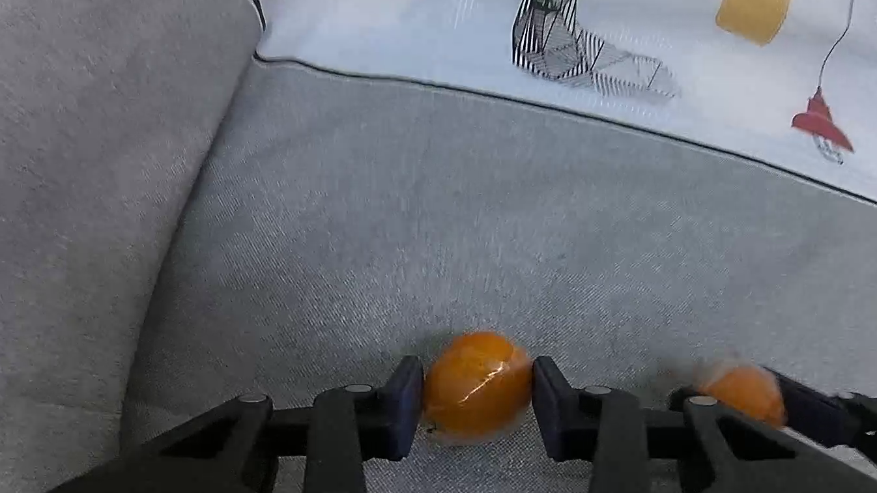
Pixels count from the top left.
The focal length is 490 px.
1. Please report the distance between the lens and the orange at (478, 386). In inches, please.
Depth: 5.5 in.
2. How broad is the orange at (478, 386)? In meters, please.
0.030 m, roughly.
